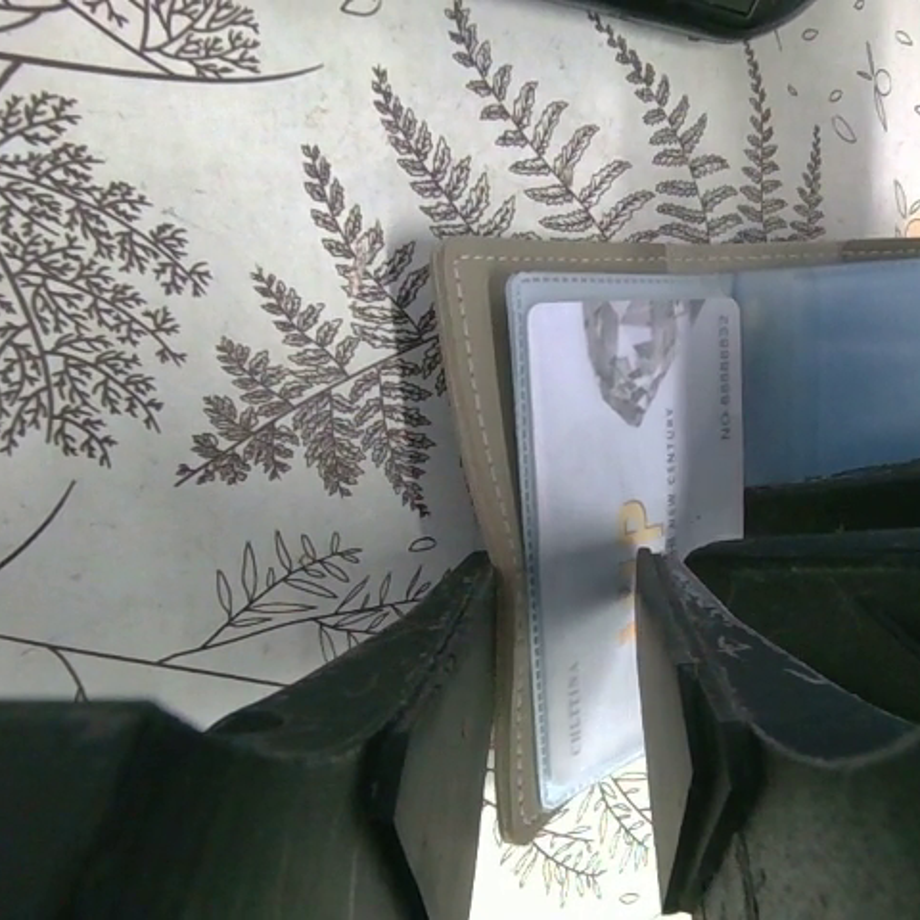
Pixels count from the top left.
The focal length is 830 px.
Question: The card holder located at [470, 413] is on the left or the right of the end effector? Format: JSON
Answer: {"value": "left"}

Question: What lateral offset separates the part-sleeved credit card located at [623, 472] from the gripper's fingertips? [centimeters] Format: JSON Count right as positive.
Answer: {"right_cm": 0.9}

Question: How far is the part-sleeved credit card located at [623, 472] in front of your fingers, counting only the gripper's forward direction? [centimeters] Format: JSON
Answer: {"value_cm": 1.4}

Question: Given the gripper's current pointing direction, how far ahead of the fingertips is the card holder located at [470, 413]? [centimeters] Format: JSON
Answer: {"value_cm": 1.2}

